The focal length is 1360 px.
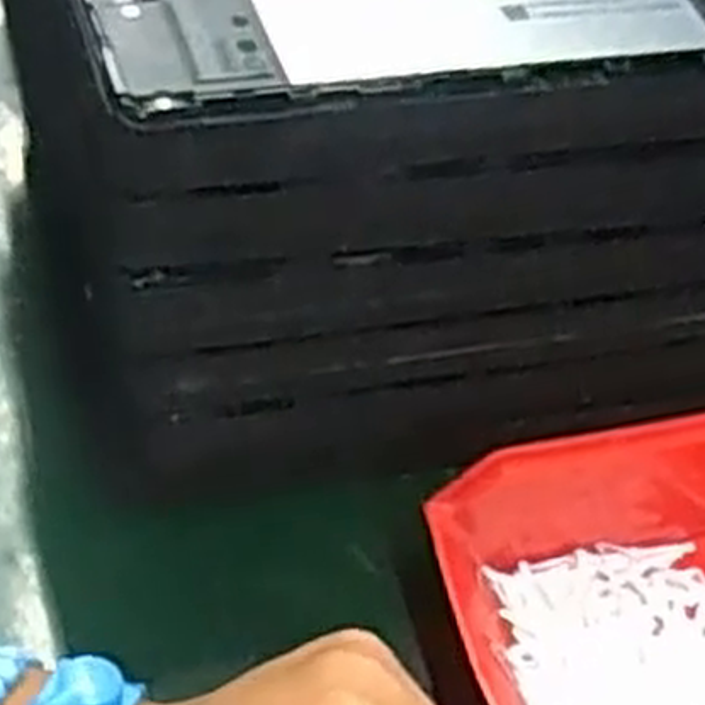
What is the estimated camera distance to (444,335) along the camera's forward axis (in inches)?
16.64

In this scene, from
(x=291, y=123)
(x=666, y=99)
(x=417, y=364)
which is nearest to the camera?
(x=291, y=123)

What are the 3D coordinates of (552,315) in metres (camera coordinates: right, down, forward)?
(0.063, -0.012, 0.433)

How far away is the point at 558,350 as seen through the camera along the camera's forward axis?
0.445 metres

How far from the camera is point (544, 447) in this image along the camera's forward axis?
1.364 feet

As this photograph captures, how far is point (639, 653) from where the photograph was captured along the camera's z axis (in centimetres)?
43.3

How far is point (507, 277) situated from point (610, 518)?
0.105 meters

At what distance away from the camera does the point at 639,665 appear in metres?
0.430

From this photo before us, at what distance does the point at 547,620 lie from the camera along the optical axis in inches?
17.06

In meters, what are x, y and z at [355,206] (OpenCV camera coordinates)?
(0.001, -0.040, 0.376)

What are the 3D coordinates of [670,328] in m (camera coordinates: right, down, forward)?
(0.105, -0.008, 0.457)

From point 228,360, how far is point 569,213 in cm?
10.9

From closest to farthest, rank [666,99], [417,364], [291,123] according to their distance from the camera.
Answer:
[291,123] < [666,99] < [417,364]

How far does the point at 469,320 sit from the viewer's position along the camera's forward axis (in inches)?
16.63

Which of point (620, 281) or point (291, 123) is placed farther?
point (620, 281)

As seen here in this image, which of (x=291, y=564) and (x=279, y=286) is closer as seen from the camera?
(x=279, y=286)

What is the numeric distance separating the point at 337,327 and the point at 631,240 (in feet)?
0.309

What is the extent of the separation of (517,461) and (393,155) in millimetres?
105

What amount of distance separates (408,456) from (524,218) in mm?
96

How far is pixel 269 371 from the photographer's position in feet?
1.344

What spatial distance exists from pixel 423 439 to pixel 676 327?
0.092 meters

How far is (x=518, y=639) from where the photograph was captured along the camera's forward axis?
16.60 inches
